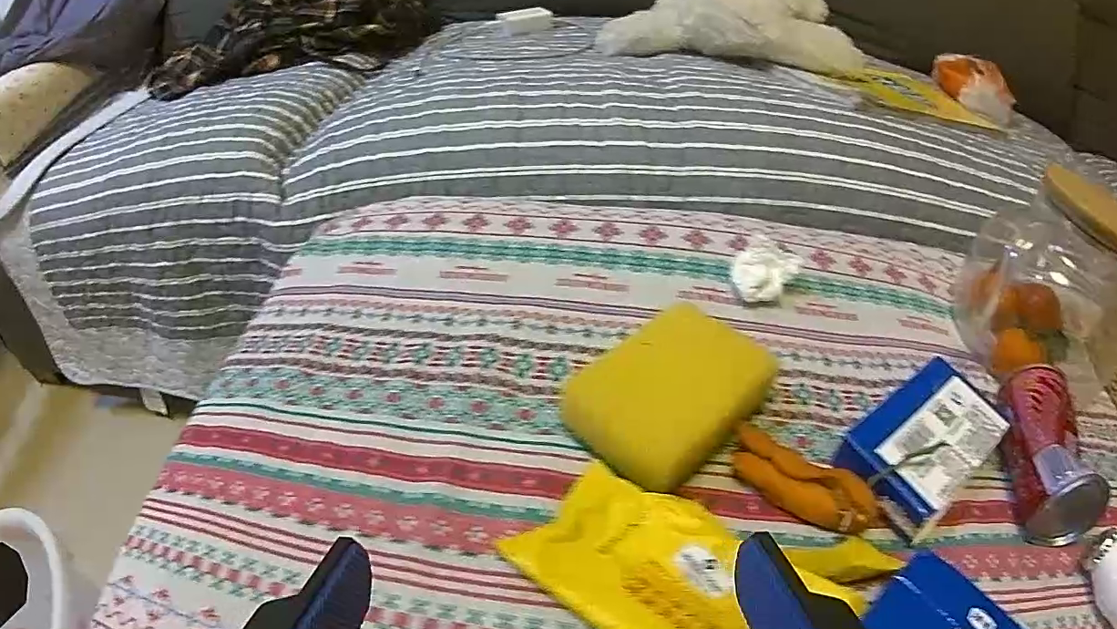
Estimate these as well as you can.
The breadth of the yellow sponge at pixel (663,399) is about 0.06 metres.
The z-distance from the camera to the dark garment at pixel (349,25) is 0.58 metres.
